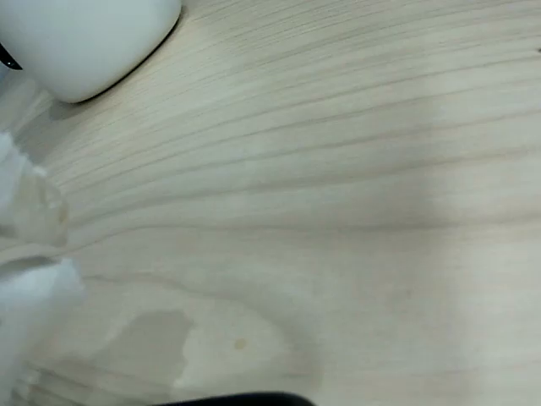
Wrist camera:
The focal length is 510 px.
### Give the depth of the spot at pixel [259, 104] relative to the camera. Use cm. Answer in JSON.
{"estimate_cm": 12.6}

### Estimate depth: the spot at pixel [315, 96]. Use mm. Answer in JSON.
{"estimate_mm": 116}

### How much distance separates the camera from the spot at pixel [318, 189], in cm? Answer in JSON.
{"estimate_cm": 9.6}

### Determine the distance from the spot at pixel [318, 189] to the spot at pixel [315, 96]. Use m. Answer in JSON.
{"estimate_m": 0.031}

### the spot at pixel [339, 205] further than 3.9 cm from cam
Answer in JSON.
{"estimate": true}

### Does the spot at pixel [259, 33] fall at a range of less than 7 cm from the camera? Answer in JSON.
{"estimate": false}

